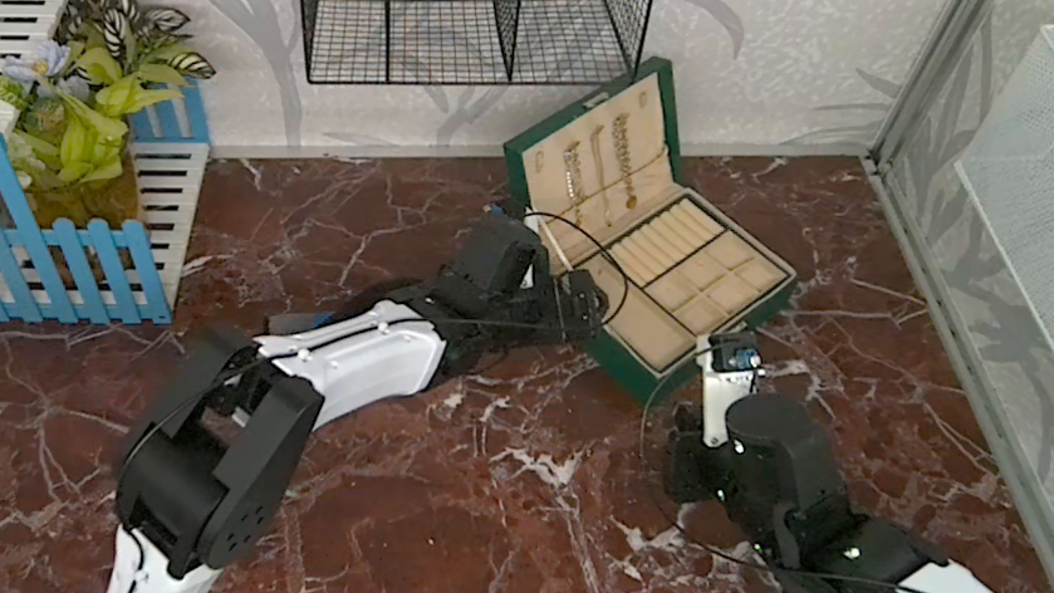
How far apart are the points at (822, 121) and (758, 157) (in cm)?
11.0
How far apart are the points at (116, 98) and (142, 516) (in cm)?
49.1
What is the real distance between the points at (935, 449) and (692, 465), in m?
0.38
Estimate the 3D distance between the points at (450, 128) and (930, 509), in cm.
70.4
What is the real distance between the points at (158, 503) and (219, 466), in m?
0.04
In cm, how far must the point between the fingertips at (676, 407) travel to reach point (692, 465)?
10.4
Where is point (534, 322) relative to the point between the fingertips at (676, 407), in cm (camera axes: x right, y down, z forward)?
-12.9, -7.7, 2.2
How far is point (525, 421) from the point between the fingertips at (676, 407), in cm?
18.0
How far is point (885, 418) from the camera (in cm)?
98.6
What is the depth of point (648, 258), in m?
1.05
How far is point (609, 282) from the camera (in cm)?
105.0
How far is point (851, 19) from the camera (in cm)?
112.9
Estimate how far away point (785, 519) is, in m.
0.64
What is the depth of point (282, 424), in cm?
55.3
